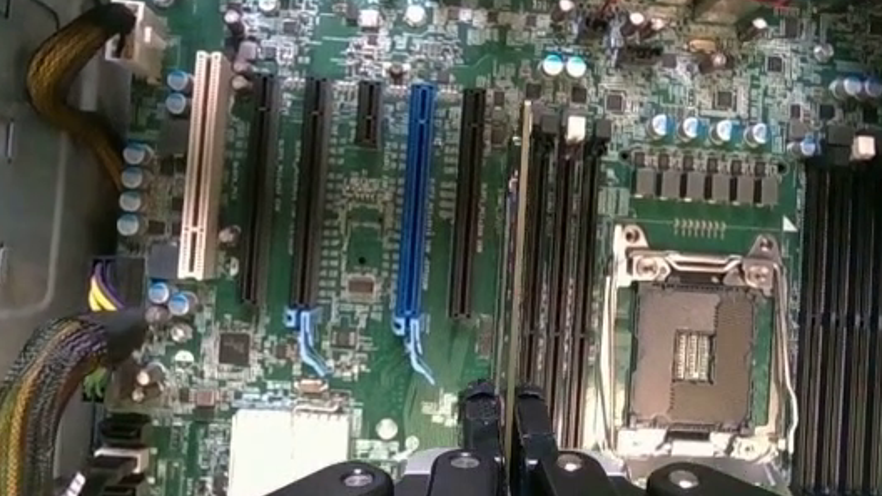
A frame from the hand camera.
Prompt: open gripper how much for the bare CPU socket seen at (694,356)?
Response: 0.047 meters

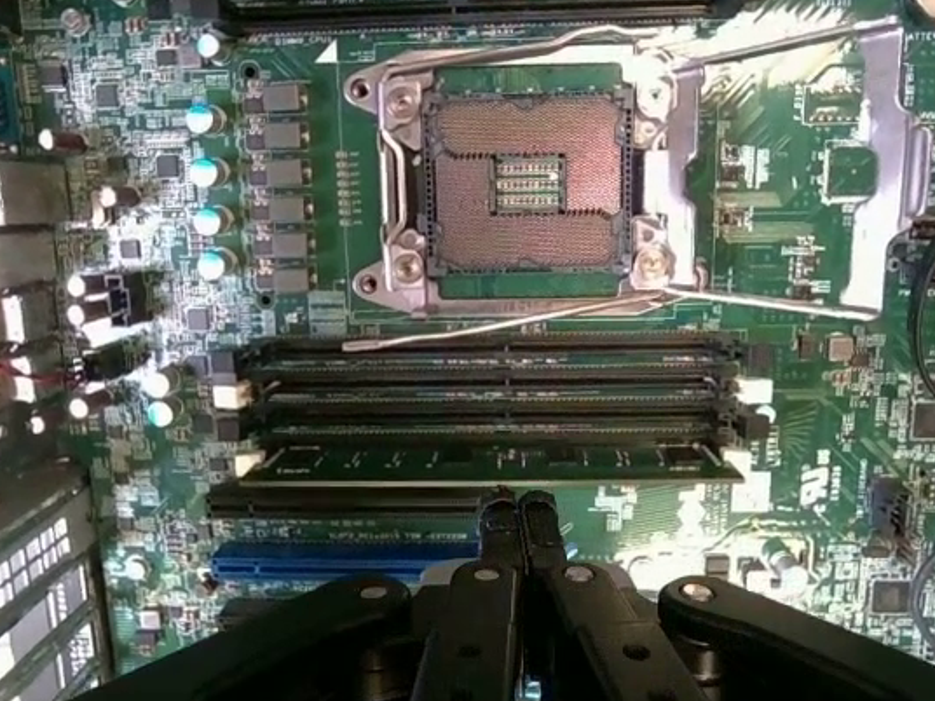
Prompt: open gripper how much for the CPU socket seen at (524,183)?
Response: 0.059 meters

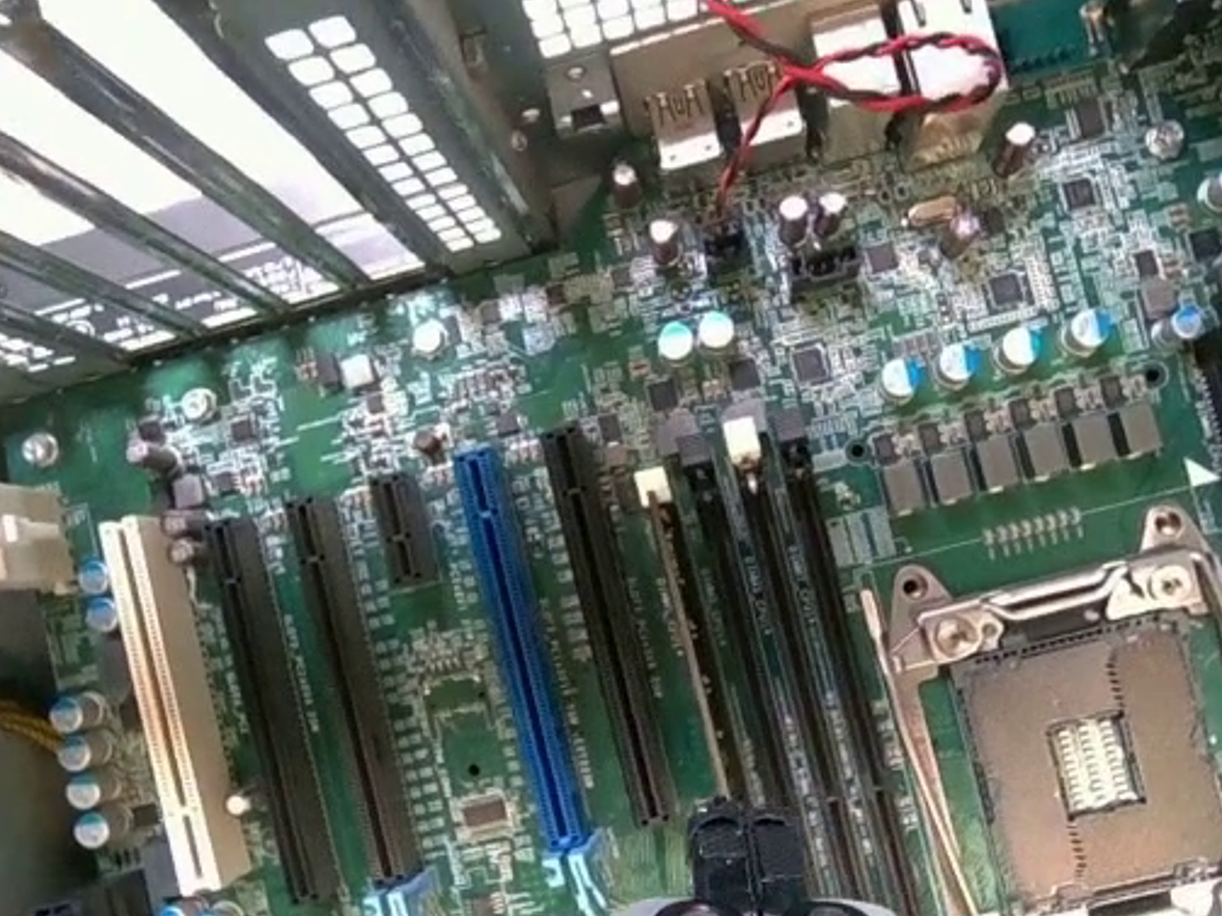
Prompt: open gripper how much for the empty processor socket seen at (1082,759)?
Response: 0.047 meters

